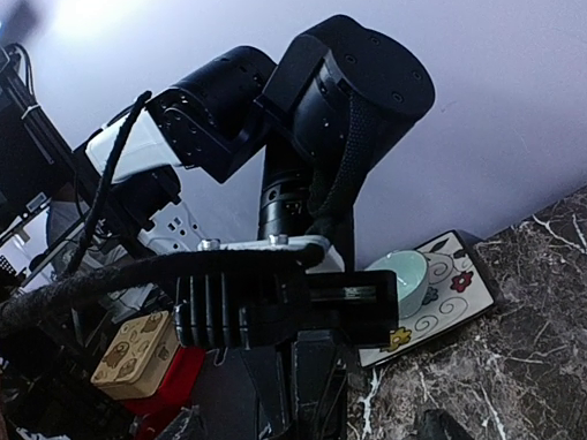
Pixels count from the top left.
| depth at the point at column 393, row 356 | 509 millimeters. |
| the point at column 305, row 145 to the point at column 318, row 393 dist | 123 millimeters. |
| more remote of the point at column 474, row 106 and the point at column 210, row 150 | The point at column 474, row 106. |
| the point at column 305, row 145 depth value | 203 millimeters. |
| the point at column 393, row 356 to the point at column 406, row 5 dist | 499 millimeters. |
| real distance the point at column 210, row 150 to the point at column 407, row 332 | 406 millimeters. |
